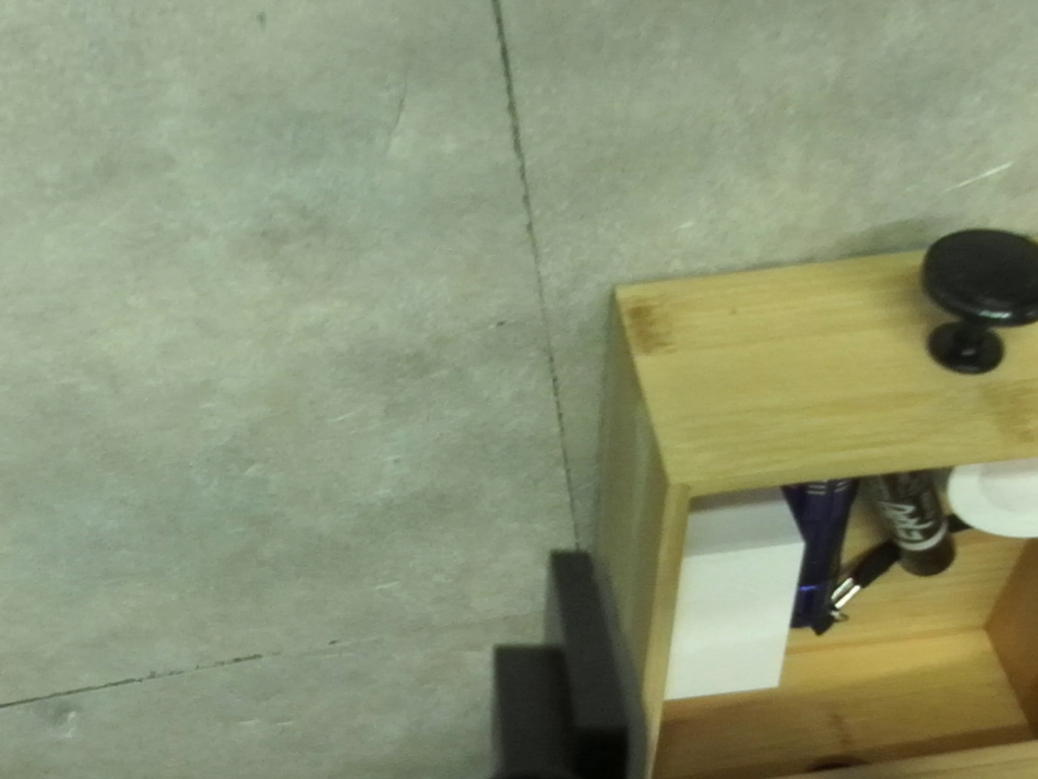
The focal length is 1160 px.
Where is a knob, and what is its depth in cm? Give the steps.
Pixel: (989, 271)
Edges: (989, 230), (1001, 358)
Size in the image = √((1001 − 989)² + (358 − 230)²) = 129 px
Physical size ≈ 3.0 cm
Depth = focal length × physical size / size in the image = 1160 × 3.0 / 129 = 27.0 cm
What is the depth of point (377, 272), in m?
0.29
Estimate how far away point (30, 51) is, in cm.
23.6
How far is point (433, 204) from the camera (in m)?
0.28
